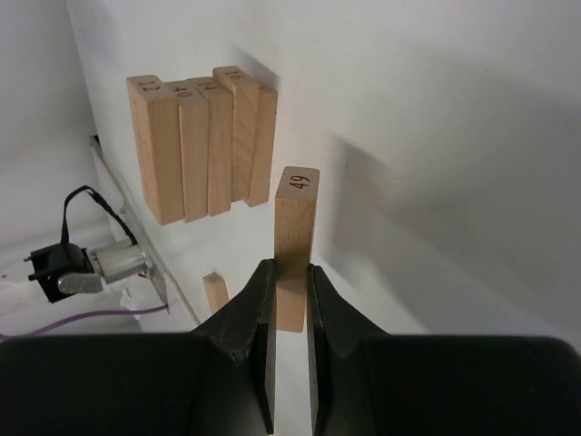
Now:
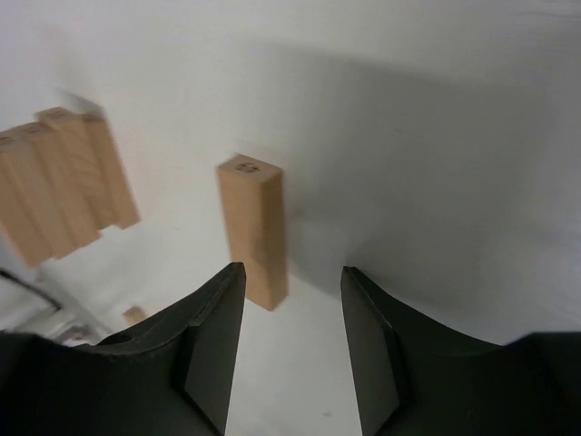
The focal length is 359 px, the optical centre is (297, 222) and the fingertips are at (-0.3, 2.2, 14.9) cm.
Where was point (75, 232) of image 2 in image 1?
[211, 200]
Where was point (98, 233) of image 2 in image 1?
[229, 206]
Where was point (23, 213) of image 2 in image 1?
[176, 169]
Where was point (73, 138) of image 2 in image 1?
[244, 104]
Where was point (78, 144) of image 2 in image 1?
[246, 111]
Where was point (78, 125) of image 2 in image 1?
[253, 91]
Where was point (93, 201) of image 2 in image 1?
[236, 171]
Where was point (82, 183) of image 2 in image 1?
[234, 151]
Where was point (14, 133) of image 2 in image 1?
[191, 85]
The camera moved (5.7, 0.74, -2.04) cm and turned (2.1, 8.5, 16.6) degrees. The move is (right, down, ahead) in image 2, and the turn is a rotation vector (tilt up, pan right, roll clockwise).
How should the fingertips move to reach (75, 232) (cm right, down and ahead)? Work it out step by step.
In image 1: (211, 200)
Lens distortion: small
With the camera's turn undone = (211, 200) rotated by (-2.1, -8.5, -16.6) degrees = (152, 247)
Disparity in x = 152 - 75 = 77 px
Pixels from centre = 152 - 297 = -145 px
Depth = (focal length * move right - pixels from centre * move ahead) / disparity = (359 * 5.7 - (-145) * (-2.04)) / 77 = (2046.3 - 295.8) / 77 = 1750.5 / 77 = 22.7 cm
Right of the camera ~ -14.2 cm
Down from the camera ~ 0.7 cm
From the fingertips = (right, down, depth) - fingertips = (-14.2, 0.7, 22.7) - (-0.3, 2.2, 14.9) = (-13.9, -1.5, 7.8) cm
Between the fingers? no
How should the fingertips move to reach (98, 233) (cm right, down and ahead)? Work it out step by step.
In image 1: (229, 206)
Lens distortion: small
With the camera's turn undone = (229, 206) rotated by (-2.1, -8.5, -16.6) degrees = (173, 247)
Disparity in x = 173 - 98 = 75 px
Pixels from centre = 173 - 297 = -124 px
Depth = (focal length * move right - pixels from centre * move ahead) / disparity = (359 * 5.7 - (-124) * (-2.04)) / 75 = (2046.3 - 252.96) / 75 = 1793.34 / 75 = 23.9 cm
Right of the camera = (x - centre x) * depth / focal length = (98 - 297) * 23.9 / 359 = -13.2 cm
Down from the camera = (y - centre y) * depth / focal length = (233 - 222) * 23.9 / 359 = 0.7 cm
From the fingertips = (right, down, depth) - fingertips = (-13.2, 0.7, 23.9) - (-0.3, 2.2, 14.9) = (-12.9, -1.5, 9.0) cm
Between the fingers? no
